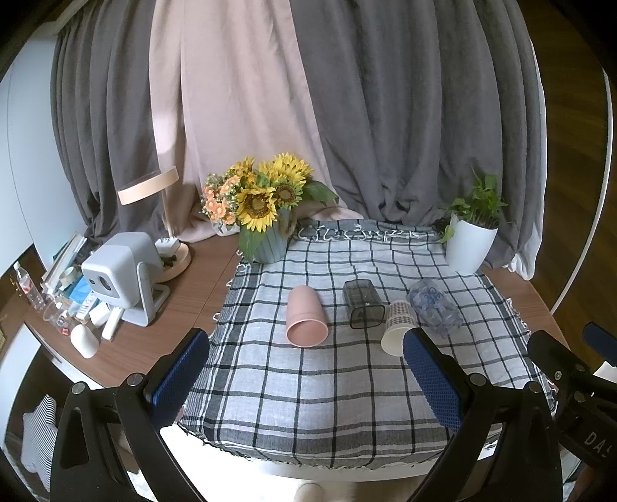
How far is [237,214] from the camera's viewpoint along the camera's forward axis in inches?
17.86

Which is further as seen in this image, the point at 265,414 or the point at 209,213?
the point at 209,213

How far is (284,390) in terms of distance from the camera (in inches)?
13.57

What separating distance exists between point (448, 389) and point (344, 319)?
40.8 cm

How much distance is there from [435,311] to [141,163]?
36.84 inches

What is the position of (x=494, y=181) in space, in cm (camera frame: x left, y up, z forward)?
(-50.4, 21.5, 45.6)

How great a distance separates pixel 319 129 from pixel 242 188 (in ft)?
1.09

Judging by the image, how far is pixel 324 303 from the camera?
50.3 centimetres

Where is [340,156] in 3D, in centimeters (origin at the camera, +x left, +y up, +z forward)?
(-9.7, 30.3, 62.6)

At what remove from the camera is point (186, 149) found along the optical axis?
62.8 cm

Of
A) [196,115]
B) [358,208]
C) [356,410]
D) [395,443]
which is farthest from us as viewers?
[358,208]

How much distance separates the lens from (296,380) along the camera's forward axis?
0.36 metres

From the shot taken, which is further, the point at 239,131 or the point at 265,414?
the point at 239,131

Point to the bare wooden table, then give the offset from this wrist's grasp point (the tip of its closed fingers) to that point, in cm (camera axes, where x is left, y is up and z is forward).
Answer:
(185, 294), offset (31.1, -4.7, 41.9)

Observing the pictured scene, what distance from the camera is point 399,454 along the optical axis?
239mm

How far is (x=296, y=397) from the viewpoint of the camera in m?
0.33

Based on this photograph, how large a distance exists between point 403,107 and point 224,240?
2.251ft

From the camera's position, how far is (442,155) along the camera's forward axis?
57.5 centimetres
